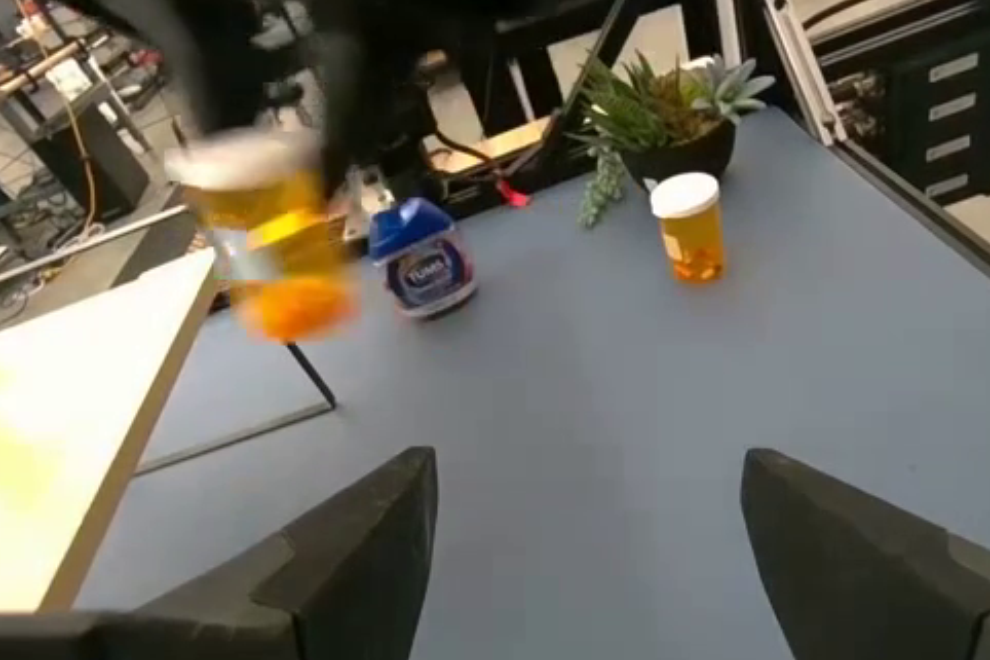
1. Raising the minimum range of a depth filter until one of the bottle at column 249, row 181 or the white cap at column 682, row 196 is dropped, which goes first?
the bottle
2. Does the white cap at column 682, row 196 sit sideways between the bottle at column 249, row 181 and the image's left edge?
no
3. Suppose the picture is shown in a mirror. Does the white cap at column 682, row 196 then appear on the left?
yes
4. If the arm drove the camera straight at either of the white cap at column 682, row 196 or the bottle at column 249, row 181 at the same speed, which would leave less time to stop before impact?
the bottle
